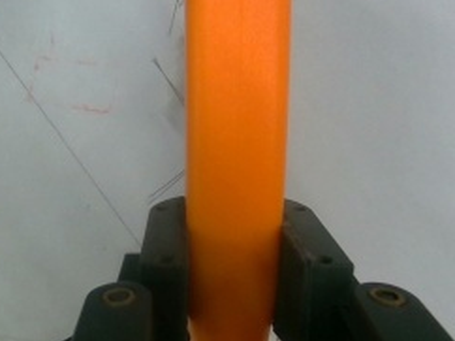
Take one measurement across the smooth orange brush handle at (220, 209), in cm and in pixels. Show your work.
Actual size ≈ 2.0 cm
Opposite edges: (188, 209), (281, 209)
Apparent size = 281 − 188 = 93 px
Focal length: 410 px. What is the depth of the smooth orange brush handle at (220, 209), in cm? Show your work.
Depth = focal length × actual size ÷ apparent size = 410 × 2.0 ÷ 93 = 8.8 cm
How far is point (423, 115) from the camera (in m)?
0.163
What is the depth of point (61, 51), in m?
0.194
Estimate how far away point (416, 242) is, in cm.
15.7
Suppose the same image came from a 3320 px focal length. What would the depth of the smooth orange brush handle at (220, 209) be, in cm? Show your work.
Depth = focal length × actual size ÷ apparent size = 3320 × 2.0 ÷ 93 = 71.4 cm
